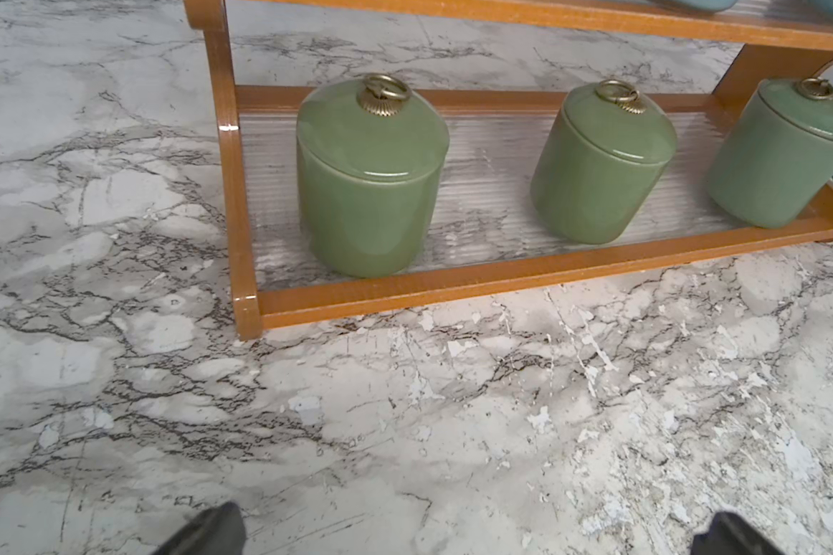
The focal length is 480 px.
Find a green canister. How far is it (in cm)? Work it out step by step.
Position in the image: (368, 132)
Edges: (372, 74), (372, 277)
Apparent size = 277 - 74 = 203 px
Real size ≈ 9.7 cm
Depth = focal length · real size / apparent size = 480 · 9.7 / 203 = 22.9 cm
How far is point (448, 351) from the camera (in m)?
0.276
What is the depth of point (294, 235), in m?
0.292
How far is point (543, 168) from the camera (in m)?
0.320
